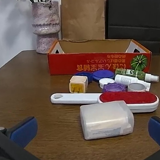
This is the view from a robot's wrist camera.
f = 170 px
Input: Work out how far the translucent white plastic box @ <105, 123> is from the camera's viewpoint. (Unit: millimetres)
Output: 275
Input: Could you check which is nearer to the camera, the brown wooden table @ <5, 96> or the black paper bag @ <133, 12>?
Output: brown wooden table
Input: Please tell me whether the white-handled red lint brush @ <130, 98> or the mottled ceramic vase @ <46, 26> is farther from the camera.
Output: mottled ceramic vase
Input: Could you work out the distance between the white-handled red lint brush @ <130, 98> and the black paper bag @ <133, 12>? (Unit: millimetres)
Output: 506
